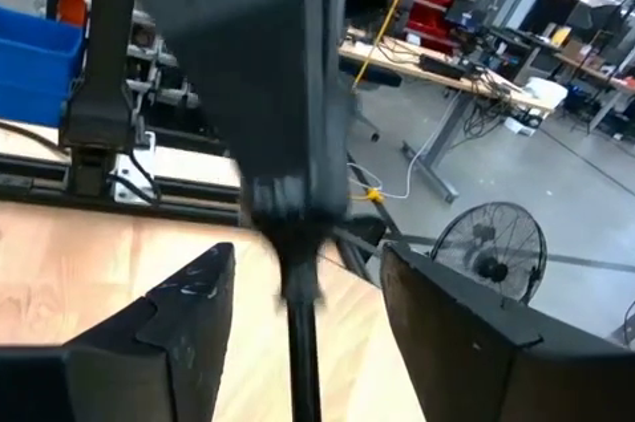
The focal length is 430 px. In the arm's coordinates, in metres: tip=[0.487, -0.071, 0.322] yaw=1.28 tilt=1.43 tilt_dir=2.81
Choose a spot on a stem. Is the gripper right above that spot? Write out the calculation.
Stem: at (300, 329)
Spot straight below the gripper: (306, 259)
Offset right in the picture ≈ -0.004 m
Offset up in the picture ≈ -0.025 m
Picture right, in the arm's axes = (cos(yaw), sin(yaw)) = (cos(1.28), sin(1.28)) = (0.287, 0.958)
Picture up, in the arm's axes = (-sin(yaw), cos(yaw)) = (-0.958, 0.287)
Move = offset right × picture right + offset up × picture up = -0.004 × (0.287, 0.958) + (-0.025) × (-0.958, 0.287) = (0.023, -0.011) m
Goal = tip + move = (0.487, -0.071) + (0.023, -0.011) = (0.510, -0.082) m
Distance to move = √(0.023² + (-0.011)²) = 0.025 m
Lined up (within 0.02 m)? 0.025 ≥ 0.02, so no
